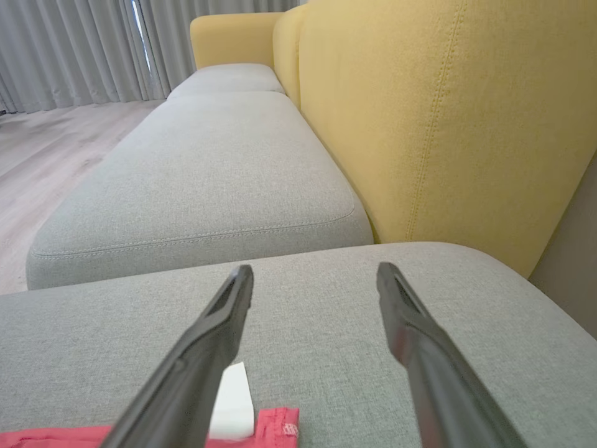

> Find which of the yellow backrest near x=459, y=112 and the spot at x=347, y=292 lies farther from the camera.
the yellow backrest near x=459, y=112
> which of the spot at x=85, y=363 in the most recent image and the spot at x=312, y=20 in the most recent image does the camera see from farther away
the spot at x=312, y=20 in the most recent image
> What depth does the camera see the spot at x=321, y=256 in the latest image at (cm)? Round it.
37cm
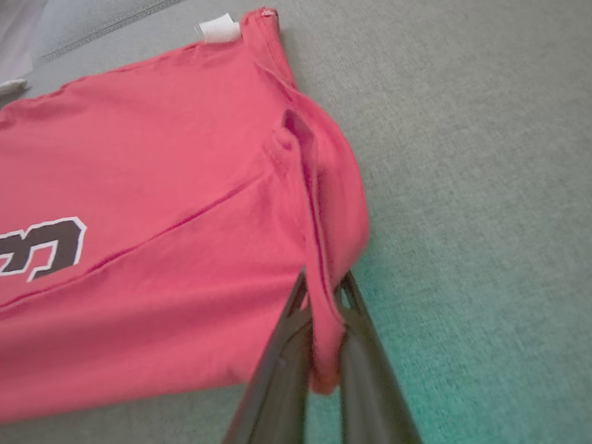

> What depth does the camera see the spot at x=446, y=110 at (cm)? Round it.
16cm
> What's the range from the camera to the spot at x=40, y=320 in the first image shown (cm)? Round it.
28cm
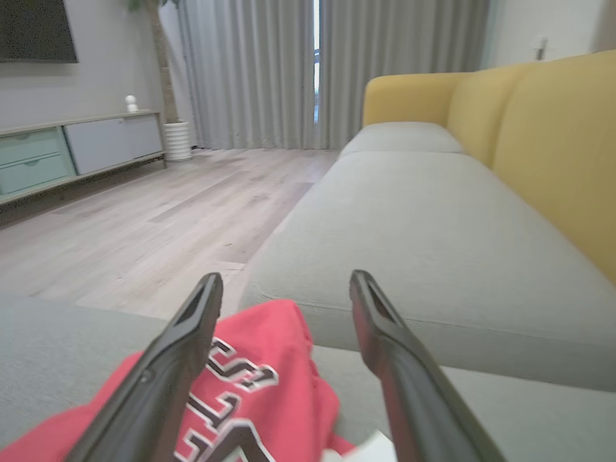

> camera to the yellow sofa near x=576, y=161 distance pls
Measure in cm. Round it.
70cm
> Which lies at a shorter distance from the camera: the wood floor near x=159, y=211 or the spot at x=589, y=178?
the spot at x=589, y=178
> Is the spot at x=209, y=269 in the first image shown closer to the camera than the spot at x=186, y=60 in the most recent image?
yep
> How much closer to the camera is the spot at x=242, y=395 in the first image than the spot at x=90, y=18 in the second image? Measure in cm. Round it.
27cm
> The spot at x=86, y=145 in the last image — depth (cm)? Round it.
202cm
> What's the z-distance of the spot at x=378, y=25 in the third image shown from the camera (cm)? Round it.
301cm
